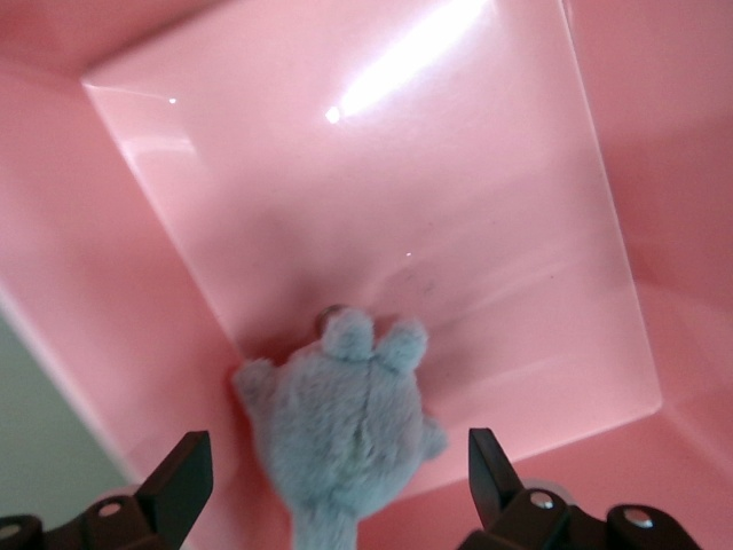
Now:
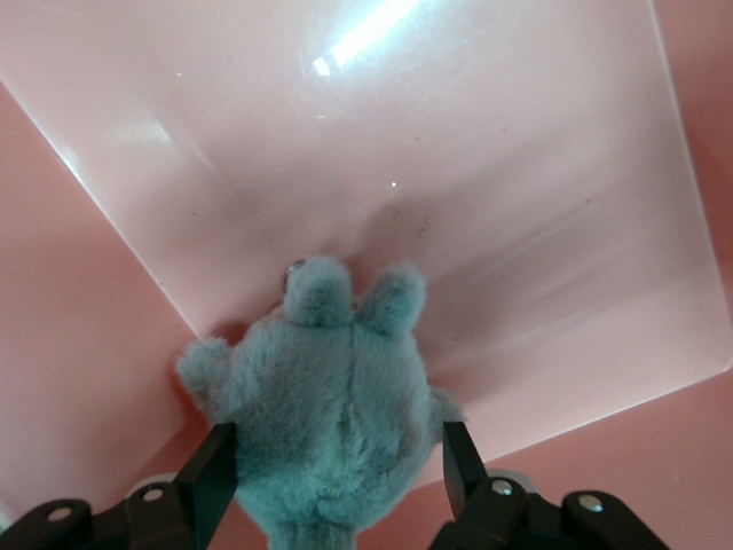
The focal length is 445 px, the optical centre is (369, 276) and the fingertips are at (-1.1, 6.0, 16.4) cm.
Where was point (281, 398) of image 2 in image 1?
[314, 410]
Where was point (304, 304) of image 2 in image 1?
[338, 343]
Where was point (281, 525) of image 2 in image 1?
[304, 504]
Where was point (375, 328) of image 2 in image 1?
[387, 366]
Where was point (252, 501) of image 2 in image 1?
[283, 485]
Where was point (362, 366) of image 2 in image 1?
[375, 392]
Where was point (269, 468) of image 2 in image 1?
[300, 461]
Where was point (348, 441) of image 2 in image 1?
[360, 447]
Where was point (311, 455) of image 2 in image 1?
[332, 455]
